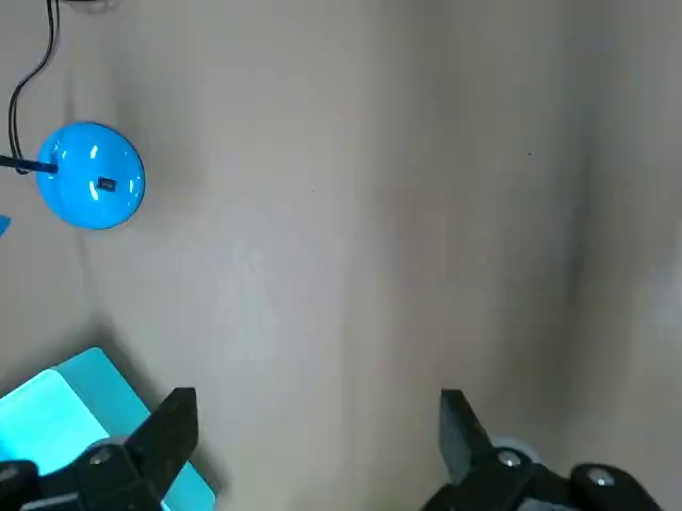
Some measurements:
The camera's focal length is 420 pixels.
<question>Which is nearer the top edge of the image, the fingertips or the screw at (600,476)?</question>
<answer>the fingertips</answer>
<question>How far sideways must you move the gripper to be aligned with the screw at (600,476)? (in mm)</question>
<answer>right by 65 mm</answer>
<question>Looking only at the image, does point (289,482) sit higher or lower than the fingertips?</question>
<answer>lower</answer>
